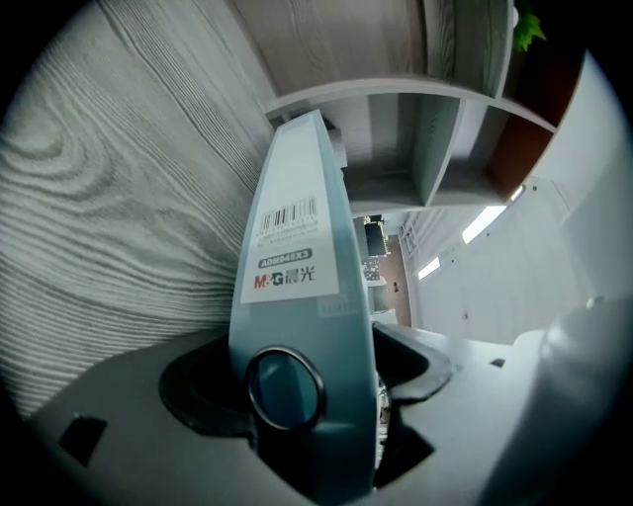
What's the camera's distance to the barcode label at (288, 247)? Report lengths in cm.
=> Maybe 8.9 cm.
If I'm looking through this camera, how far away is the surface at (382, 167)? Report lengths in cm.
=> The surface at (382, 167) sits about 34.4 cm away.
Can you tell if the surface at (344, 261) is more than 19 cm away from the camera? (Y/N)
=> N
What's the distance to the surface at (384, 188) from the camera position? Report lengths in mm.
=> Roughly 350 mm.
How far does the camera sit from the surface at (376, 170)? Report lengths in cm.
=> Estimated at 35.5 cm.
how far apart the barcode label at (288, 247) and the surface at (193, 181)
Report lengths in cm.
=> 7.4 cm
